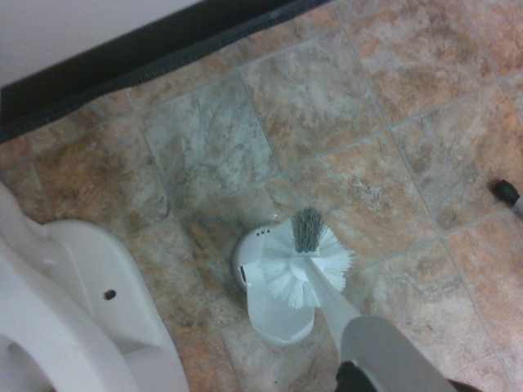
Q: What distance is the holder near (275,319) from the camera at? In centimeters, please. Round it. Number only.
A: 69
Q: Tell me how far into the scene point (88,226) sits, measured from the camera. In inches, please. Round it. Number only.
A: 33
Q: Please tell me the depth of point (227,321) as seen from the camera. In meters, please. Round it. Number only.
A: 0.83
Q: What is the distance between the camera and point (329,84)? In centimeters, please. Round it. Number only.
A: 87
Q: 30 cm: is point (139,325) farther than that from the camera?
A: yes
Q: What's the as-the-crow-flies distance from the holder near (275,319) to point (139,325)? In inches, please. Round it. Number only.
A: 10
